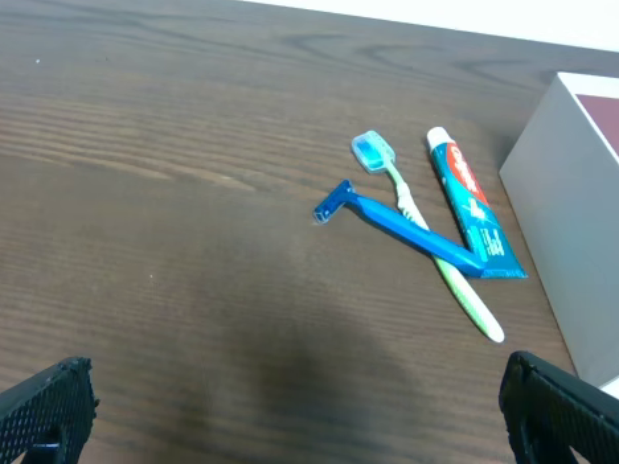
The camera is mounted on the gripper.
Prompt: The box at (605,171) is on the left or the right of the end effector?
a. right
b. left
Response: a.

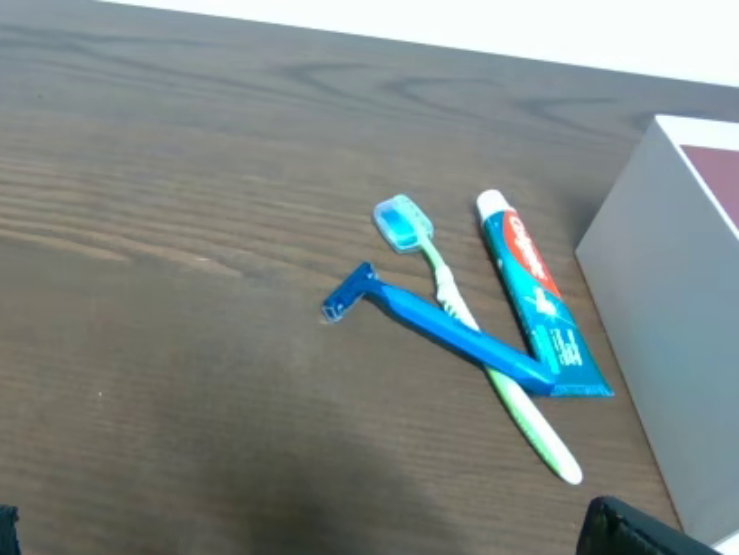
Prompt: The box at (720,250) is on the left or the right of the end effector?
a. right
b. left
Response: a.

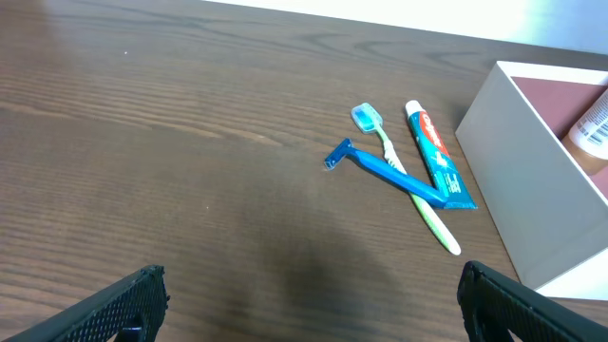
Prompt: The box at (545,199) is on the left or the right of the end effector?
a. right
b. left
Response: a.

